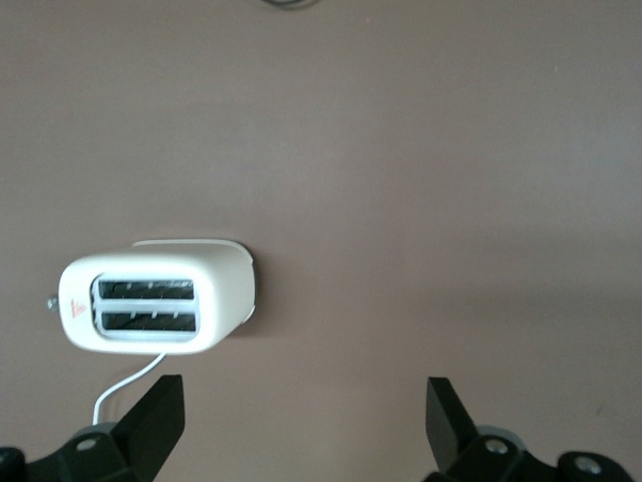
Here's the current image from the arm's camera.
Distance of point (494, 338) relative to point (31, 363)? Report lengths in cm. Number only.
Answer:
78.9
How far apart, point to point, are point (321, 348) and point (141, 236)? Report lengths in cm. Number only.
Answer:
34.7
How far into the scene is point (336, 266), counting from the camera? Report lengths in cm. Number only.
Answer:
64.4
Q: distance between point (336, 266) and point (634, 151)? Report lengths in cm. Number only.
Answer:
45.5
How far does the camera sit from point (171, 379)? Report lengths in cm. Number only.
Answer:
15.6
